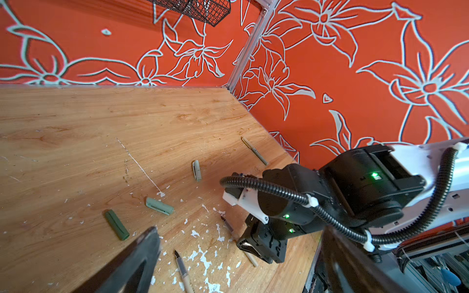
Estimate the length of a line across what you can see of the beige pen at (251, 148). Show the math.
Actual size ≈ 14.0 cm
Edges: (241, 137), (267, 164)
Apparent size = sqrt((267 - 241)^2 + (164 - 137)^2) = 37 px
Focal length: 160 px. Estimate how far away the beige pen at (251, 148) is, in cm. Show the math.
Distance = focal length * actual size / apparent size = 160 * 14.0 / 37 = 60.5 cm
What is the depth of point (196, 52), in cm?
66.1
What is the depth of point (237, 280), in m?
0.325
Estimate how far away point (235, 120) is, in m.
0.715
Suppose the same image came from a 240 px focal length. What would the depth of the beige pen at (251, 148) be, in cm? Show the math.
Distance = focal length * actual size / apparent size = 240 * 14.0 / 37 = 90.8 cm
